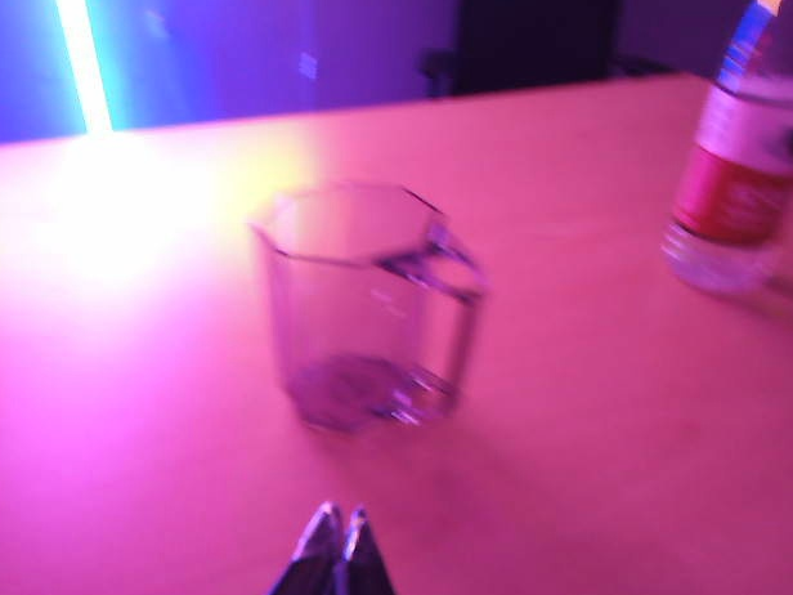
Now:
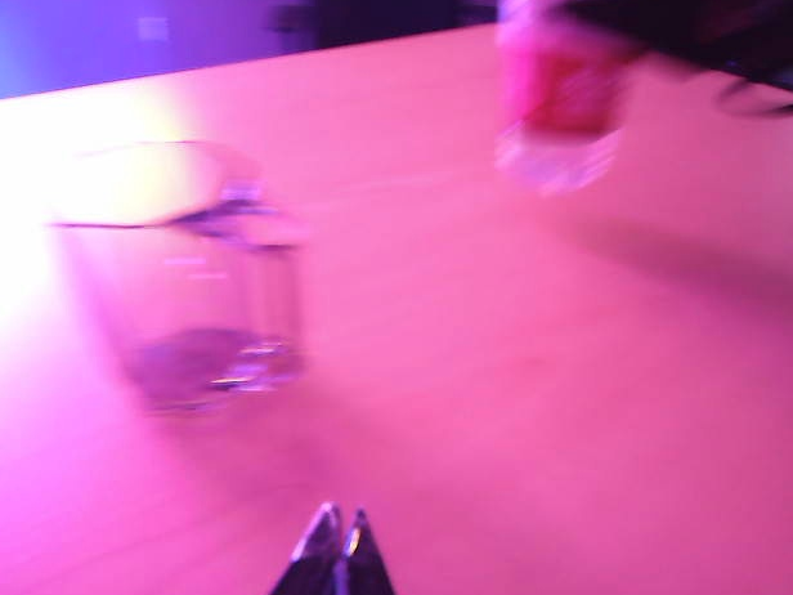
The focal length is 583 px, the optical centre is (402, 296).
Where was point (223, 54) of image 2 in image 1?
[367, 93]
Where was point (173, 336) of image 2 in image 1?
[344, 362]
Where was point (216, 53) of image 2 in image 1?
[361, 91]
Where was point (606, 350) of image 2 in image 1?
[765, 436]
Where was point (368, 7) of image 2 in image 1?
[511, 55]
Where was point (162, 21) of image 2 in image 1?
[313, 59]
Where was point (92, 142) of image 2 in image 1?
[263, 171]
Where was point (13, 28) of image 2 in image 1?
[189, 58]
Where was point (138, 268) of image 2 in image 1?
[329, 298]
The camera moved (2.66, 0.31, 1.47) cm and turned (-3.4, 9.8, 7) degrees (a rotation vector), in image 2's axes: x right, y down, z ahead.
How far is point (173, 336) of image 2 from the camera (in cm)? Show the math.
In image 1: (344, 362)
Lens distortion: small
Without the rotation = (344, 362) rotated by (3.4, -9.8, -7) degrees = (248, 342)
Parallax in x = 248 - 173 = 75 px
Pixels from centre = 248 - 402 = -154 px
Depth = (focal length * move right - pixels from centre * move ahead) / parallax = (583 * 2.66 - (-154) * 1.47) / 75 = (1550.78 - (-226.38)) / 75 = 1777.16 / 75 = 23.7 cm
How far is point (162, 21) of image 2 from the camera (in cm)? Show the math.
In image 1: (313, 59)
Lens distortion: small
Without the rotation = (313, 59) rotated by (3.4, -9.8, -7) degrees = (170, 25)
Parallax in x = 170 - 162 = 8 px, too small to triangulate
Estimated depth ≈ 165.6 cm
